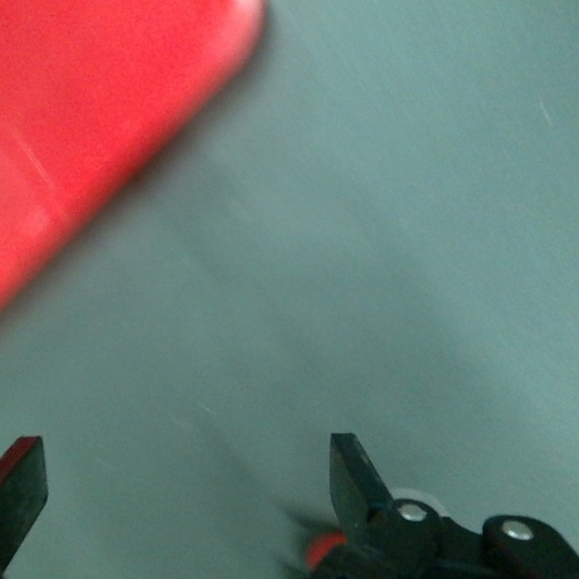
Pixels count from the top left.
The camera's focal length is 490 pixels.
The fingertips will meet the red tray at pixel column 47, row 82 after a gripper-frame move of 8 cm left, 16 cm up and 12 cm forward.
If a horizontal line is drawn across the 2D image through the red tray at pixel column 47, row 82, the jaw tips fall below it.
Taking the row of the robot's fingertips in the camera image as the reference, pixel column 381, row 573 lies below it.
